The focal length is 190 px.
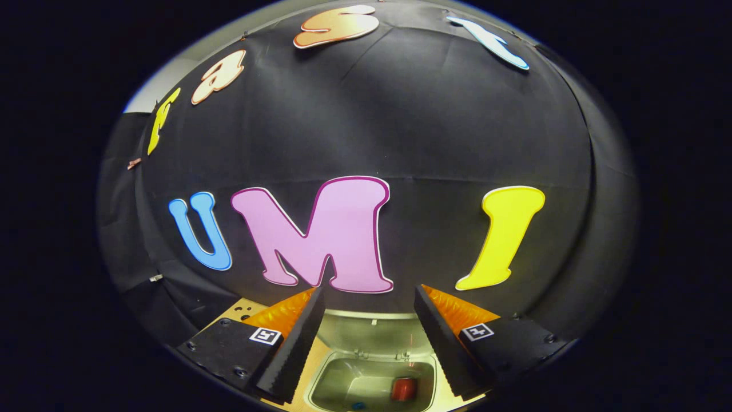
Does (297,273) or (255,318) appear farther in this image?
(297,273)

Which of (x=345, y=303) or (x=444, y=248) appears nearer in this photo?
(x=444, y=248)

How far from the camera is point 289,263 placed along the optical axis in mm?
388

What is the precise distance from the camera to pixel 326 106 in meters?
0.25

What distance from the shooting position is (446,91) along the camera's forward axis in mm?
215

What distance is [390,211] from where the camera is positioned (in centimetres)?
30.5

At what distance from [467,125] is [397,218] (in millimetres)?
215

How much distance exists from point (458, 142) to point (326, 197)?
0.796ft

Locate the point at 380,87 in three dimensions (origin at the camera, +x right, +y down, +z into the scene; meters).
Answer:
(0.022, -0.222, 0.230)

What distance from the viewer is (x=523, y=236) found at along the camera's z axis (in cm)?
27.8

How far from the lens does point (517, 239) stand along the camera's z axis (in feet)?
0.93

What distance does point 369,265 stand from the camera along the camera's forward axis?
14.05 inches

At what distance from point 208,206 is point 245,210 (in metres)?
0.15

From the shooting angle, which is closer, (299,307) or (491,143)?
(299,307)

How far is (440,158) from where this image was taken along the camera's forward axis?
0.26m

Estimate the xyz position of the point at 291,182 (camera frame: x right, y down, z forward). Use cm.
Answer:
(-13.4, -6.0, 30.9)

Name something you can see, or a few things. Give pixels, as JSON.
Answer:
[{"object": "red can", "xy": [404, 389]}]

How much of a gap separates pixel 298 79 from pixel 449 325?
0.41m
